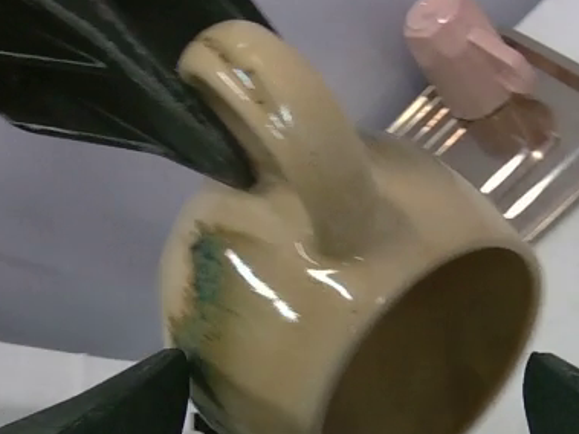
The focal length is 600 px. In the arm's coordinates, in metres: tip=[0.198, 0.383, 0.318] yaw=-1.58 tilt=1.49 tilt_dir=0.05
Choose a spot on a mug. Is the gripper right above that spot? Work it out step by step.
Mug: pixel (284, 327)
Going straight down, the gripper lands at: (356, 365)
Error right in the image ≈ -0.002 m
Error up in the image ≈ 0.000 m
Image right, in the arm's axes = (cos(yaw), sin(yaw)) = (cos(-1.58), sin(-1.58)) = (-0.009, -1.000)
Image up, in the arm's axes = (-sin(yaw), cos(yaw)) = (1.000, -0.009)
Move = error right × image right + error up × image up = -0.002 × (-0.009, -1.000) + 0.000 × (1.000, -0.009) = (0.000, 0.002) m
New position = tip + move = (0.198, 0.383) + (0.000, 0.002) = (0.198, 0.385) m
Distance to move = √(0.000² + 0.002²) = 0.002 m
Lined up (within 0.02 m)? 0.002 < 0.02, so yes
